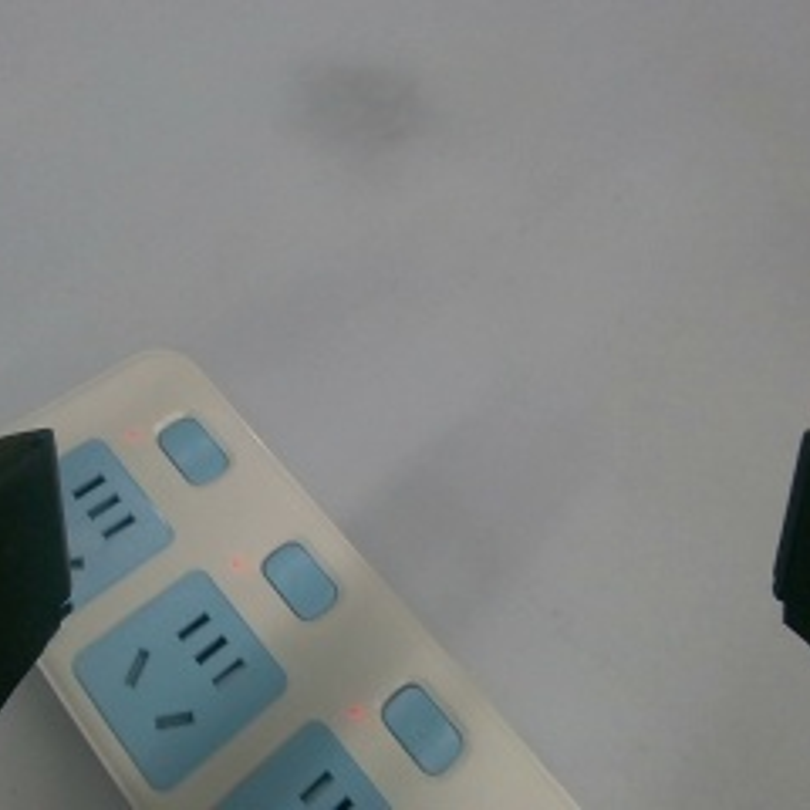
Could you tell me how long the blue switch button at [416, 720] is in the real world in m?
~0.018 m
